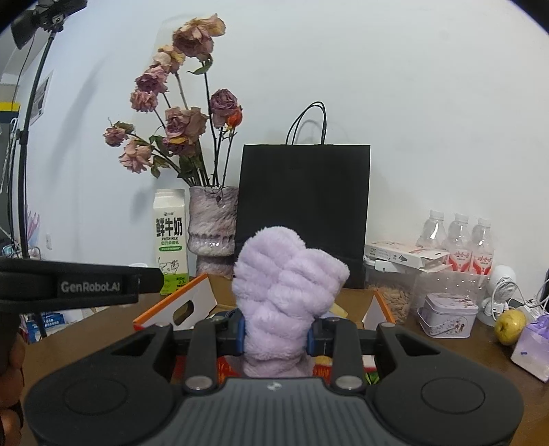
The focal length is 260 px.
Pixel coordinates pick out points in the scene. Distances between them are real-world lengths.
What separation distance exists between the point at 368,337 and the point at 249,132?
1.924 feet

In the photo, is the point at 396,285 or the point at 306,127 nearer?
the point at 396,285

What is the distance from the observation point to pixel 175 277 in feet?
1.757

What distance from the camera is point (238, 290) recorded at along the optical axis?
0.124 m

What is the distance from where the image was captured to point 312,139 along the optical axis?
53.3 cm

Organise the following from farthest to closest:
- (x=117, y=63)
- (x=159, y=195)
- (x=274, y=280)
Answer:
1. (x=117, y=63)
2. (x=159, y=195)
3. (x=274, y=280)

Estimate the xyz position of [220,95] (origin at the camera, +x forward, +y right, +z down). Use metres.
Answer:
(0.389, -0.098, -0.270)

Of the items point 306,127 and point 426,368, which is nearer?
point 426,368

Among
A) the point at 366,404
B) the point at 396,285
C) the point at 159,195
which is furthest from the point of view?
the point at 159,195

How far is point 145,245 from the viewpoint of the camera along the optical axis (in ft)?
2.473

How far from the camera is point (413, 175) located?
475mm

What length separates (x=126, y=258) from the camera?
802mm

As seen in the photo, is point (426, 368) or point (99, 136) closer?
point (426, 368)

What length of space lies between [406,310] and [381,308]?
0.352 ft

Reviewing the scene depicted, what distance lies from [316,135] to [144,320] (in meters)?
0.494

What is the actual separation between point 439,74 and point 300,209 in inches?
18.79

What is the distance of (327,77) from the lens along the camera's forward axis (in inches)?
19.23

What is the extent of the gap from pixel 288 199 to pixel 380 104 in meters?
0.308

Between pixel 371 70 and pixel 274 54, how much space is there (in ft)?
0.808

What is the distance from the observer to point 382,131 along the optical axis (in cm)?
47.9

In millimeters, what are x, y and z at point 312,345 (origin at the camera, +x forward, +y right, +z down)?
(97, 15, 40)

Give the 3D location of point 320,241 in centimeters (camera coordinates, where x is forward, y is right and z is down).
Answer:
(45.3, 8.1, -1.2)

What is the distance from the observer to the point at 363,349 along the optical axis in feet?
0.295
